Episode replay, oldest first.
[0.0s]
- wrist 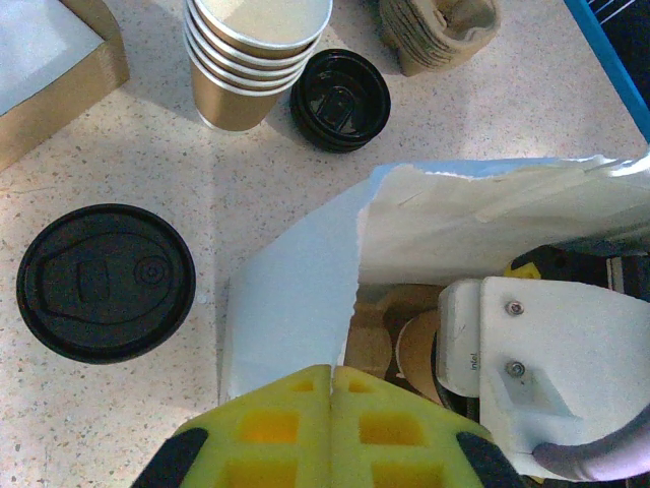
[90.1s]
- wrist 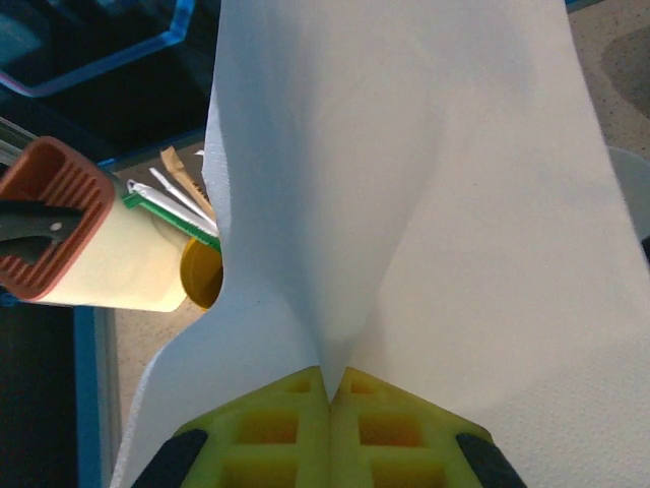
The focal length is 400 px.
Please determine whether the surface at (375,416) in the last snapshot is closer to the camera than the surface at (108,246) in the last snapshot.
yes
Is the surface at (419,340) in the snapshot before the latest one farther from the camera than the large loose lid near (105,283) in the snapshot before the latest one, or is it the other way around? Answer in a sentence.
Of the surface at (419,340) in the snapshot before the latest one and the large loose lid near (105,283) in the snapshot before the latest one, the camera is farther from the surface at (419,340) in the snapshot before the latest one.
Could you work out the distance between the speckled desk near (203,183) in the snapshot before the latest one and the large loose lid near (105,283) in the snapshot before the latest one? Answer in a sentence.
In the real scene, the speckled desk near (203,183) in the snapshot before the latest one and the large loose lid near (105,283) in the snapshot before the latest one are separated by 151 millimetres, point to point.
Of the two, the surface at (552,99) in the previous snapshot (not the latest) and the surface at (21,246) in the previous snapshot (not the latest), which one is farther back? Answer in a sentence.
Between the surface at (552,99) in the previous snapshot (not the latest) and the surface at (21,246) in the previous snapshot (not the latest), the object deeper in the scene is the surface at (552,99) in the previous snapshot (not the latest).
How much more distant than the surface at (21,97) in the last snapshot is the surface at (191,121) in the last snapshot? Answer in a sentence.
The front-to-back separation from the surface at (21,97) in the last snapshot back to the surface at (191,121) in the last snapshot is 107 millimetres.
